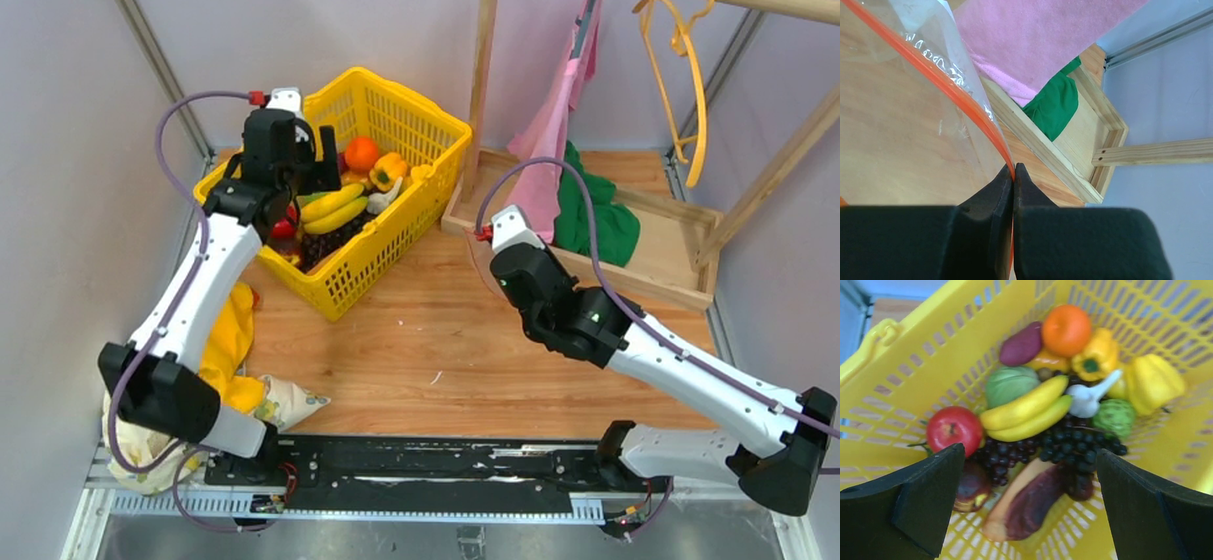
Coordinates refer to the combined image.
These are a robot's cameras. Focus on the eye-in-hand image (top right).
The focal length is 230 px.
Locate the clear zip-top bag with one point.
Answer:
[904, 139]

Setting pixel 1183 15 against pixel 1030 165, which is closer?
pixel 1030 165

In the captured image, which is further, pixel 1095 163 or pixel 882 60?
pixel 1095 163

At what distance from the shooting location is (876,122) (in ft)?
1.035

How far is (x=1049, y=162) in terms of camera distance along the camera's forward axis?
18.59 inches

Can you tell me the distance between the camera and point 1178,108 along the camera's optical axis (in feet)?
1.725

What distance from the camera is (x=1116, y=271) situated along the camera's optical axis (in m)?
0.028

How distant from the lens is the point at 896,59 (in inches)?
13.44

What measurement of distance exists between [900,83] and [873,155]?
113 millimetres

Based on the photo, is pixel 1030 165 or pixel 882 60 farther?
pixel 1030 165

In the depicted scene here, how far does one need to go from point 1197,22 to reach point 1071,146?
430mm

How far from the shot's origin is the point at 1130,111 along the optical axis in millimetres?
628

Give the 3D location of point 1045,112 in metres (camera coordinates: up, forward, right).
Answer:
(0.052, 0.450, 0.040)

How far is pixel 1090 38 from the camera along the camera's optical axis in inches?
6.01

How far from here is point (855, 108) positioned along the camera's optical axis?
0.994 ft

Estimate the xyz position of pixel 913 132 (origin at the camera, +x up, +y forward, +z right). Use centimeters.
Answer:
(0.9, 34.3, -16.9)

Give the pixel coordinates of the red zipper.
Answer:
(939, 76)

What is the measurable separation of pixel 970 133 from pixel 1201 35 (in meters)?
0.595

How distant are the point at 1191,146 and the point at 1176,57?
0.284 metres
